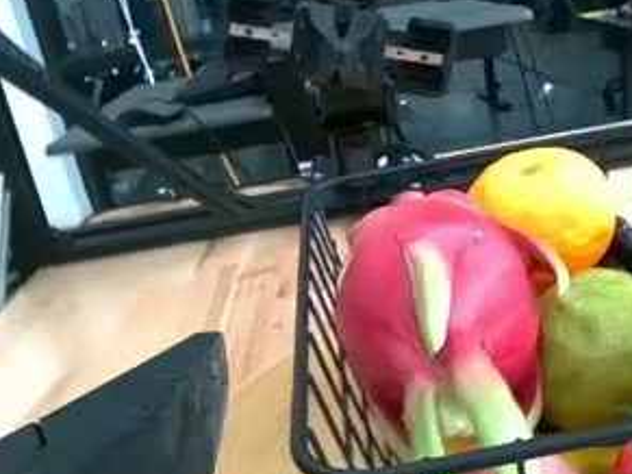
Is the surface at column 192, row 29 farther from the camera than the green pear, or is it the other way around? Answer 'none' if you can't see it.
The surface at column 192, row 29.
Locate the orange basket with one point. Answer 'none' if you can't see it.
none
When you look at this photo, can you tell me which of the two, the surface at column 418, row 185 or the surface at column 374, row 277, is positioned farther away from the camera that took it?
The surface at column 418, row 185.
